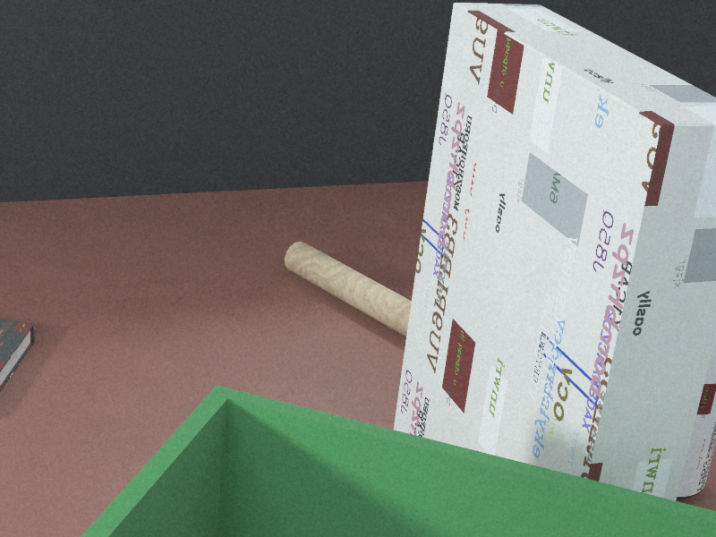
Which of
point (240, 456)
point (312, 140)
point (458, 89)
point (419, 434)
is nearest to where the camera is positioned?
point (240, 456)

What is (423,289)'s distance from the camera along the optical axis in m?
0.781

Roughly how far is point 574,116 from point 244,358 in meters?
0.397

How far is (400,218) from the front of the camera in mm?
1230

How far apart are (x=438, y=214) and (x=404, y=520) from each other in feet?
0.817

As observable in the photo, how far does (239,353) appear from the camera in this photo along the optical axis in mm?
956

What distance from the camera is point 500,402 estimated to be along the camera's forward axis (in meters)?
0.700

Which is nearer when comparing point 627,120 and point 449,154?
point 627,120

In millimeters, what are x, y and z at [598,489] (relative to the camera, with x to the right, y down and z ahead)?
(91, 84, 520)

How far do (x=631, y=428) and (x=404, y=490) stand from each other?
0.132m

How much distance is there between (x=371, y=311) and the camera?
40.14 inches

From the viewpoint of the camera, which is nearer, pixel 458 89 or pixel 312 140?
pixel 458 89

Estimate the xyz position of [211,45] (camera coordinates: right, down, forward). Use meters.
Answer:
(-0.126, -0.192, 1.181)

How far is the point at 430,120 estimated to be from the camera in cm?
130.4

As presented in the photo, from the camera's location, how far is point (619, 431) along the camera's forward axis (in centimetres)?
62.0

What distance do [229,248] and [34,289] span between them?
6.97 inches

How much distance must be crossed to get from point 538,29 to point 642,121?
5.36 inches

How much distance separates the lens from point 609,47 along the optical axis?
671 mm

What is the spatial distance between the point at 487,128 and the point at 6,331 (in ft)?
1.269

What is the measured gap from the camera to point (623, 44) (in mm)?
1361

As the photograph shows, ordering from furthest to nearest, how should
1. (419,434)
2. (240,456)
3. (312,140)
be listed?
(312,140)
(419,434)
(240,456)

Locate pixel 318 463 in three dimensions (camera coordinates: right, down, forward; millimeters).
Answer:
(-16, 78, 550)
